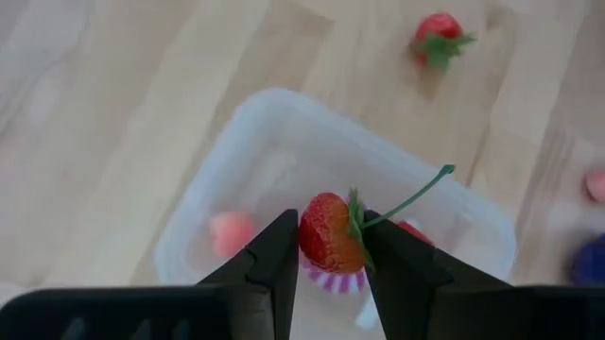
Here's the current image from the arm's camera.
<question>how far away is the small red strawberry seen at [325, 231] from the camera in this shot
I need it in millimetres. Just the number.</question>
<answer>93</answer>
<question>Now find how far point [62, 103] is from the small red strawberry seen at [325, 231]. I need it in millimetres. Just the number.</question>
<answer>211</answer>
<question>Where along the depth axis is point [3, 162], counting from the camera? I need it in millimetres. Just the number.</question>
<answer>194</answer>
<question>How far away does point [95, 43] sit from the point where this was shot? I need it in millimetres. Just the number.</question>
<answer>209</answer>
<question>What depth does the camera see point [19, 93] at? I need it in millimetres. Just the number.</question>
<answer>200</answer>
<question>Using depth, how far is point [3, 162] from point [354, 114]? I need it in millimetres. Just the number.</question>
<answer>235</answer>
